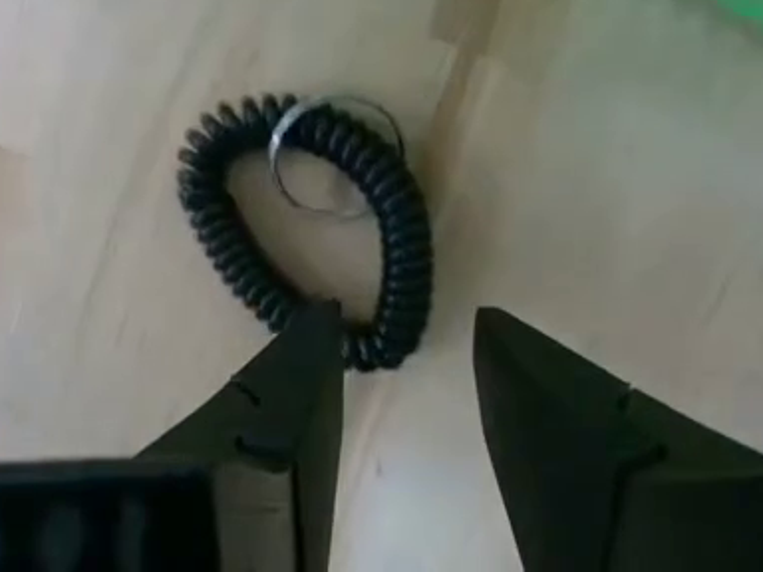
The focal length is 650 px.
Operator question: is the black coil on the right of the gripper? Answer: no
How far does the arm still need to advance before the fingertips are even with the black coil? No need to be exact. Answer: 17 millimetres
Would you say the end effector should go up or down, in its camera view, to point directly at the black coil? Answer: up
